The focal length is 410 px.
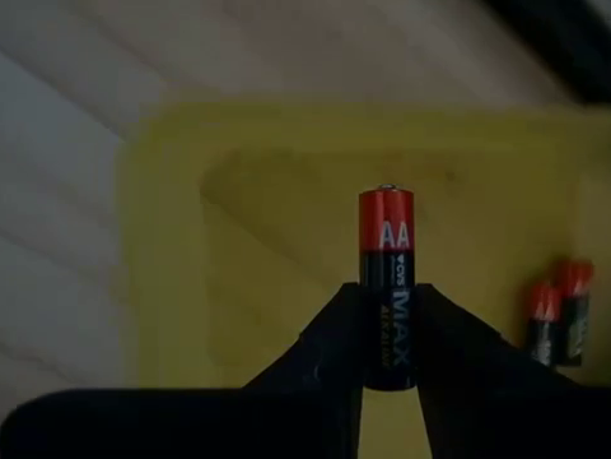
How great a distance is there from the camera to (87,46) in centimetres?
16.2

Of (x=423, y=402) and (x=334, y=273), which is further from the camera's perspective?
(x=334, y=273)

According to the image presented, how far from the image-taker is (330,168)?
17.5 centimetres

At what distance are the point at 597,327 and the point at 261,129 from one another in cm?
18.5

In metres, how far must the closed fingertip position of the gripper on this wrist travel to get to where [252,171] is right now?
0.089

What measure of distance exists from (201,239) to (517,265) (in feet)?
0.473

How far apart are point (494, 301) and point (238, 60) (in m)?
0.156

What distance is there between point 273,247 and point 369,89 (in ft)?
0.256

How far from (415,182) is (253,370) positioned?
4.28 inches

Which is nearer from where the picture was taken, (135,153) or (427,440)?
(135,153)

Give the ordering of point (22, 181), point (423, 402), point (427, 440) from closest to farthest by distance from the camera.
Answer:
point (423, 402), point (22, 181), point (427, 440)

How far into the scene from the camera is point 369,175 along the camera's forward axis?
17.7 centimetres

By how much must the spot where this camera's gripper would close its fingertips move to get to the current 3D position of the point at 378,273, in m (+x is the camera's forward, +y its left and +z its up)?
(-0.013, 0.005, 0.009)

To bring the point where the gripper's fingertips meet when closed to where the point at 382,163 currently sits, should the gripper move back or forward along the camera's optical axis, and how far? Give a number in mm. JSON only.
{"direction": "forward", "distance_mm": 69}

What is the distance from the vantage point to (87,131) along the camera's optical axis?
0.543ft

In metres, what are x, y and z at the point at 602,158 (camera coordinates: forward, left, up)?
(0.184, -0.143, 0.034)

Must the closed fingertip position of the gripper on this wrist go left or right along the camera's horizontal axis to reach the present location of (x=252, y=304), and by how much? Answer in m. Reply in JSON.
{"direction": "left", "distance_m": 0.044}

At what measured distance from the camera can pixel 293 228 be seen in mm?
177

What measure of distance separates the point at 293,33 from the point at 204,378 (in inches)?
5.84

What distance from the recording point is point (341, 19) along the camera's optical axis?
16.8 cm

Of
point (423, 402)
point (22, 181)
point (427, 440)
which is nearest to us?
point (423, 402)

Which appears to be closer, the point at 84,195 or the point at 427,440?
the point at 84,195

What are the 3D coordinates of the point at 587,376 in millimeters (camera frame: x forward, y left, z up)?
(192, -141, -74)

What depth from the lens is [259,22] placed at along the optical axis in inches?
6.51

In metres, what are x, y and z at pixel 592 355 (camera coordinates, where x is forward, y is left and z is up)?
(0.189, -0.142, -0.062)

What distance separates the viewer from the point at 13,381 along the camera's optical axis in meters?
0.175

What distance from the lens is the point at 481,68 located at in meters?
0.174
